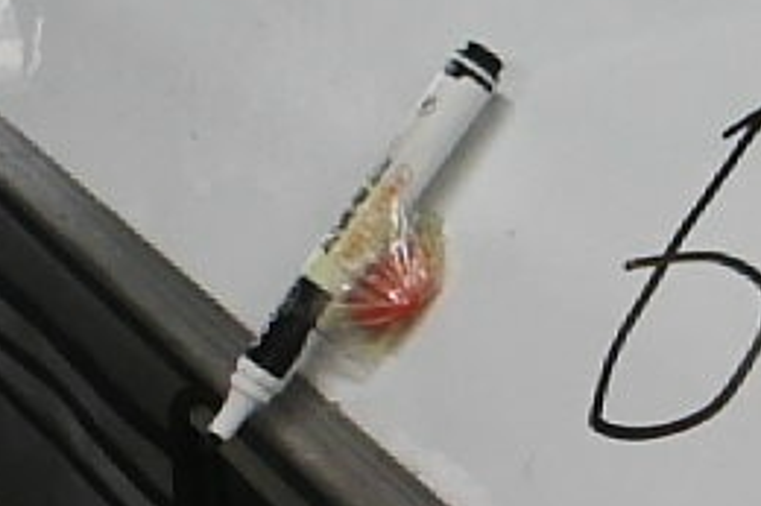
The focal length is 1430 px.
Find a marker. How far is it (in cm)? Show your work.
Location: (460, 89)
Edges: (219, 436), (488, 50)
Size in pixels = √((488 − 219)² + (436 − 50)²) = 470 px
Real size ≈ 13.2 cm
Depth = focal length × real size ÷ size in pixels = 1430 × 13.2 ÷ 470 = 40.2 cm
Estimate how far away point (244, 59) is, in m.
0.482
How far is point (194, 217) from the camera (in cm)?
46.9
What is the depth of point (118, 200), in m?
0.493
